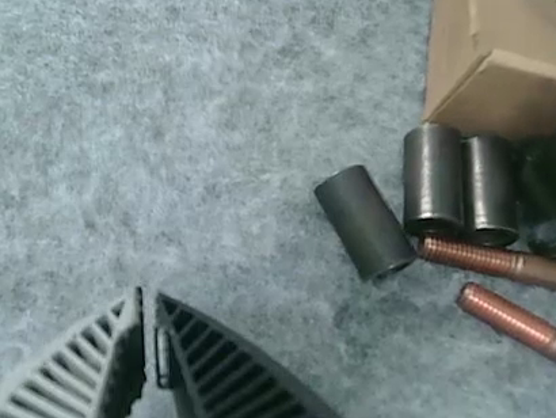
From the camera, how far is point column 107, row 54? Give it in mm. 198 millimetres
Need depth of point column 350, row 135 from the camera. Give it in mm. 209 millimetres
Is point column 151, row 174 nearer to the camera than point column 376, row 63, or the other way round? point column 151, row 174
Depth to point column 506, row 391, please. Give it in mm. 188 millimetres
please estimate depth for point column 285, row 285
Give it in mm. 183 millimetres
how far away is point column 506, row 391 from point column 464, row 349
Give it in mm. 16 millimetres
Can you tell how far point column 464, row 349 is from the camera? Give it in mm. 189 millimetres
